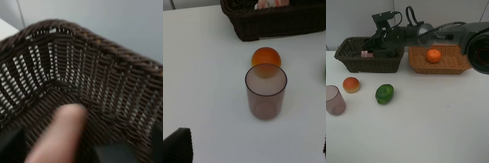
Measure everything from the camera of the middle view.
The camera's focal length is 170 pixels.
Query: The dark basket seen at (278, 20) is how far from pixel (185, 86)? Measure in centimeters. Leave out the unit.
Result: 27.9
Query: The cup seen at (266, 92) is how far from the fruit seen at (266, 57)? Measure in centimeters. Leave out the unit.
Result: 9.4
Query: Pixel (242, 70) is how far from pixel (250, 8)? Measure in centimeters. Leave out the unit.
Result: 24.6
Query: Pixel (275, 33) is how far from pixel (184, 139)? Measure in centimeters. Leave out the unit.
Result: 41.4
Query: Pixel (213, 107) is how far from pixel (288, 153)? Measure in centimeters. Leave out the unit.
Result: 17.6
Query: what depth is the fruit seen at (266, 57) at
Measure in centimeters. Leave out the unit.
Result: 38.3
